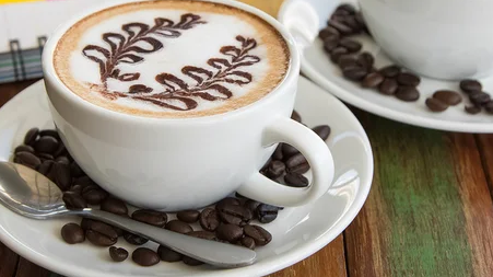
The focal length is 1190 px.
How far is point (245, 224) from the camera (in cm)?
46.4
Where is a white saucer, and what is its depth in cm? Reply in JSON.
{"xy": [177, 275], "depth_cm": 43.4}
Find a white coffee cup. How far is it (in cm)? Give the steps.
Location: (189, 142)
Edges: (58, 129), (329, 153)
Size in the image = sqrt((329 - 58)^2 + (153 - 129)^2) = 272 px
Physical size ≈ 10.3 cm
Distance from the camera = focal length * physical size / size in the image = 1190 * 10.3 / 272 = 45.1 cm
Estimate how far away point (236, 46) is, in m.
0.493
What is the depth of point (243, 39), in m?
0.498
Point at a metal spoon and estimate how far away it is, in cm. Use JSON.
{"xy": [51, 205], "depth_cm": 46.6}
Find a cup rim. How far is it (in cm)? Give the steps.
Location: (151, 119)
Edges: (44, 65), (297, 58)
Size in the image = sqrt((297 - 44)^2 + (65 - 58)^2) = 253 px
Physical size ≈ 9.8 cm
Distance from the camera = focal length * physical size / size in the image = 1190 * 9.8 / 253 = 46.1 cm
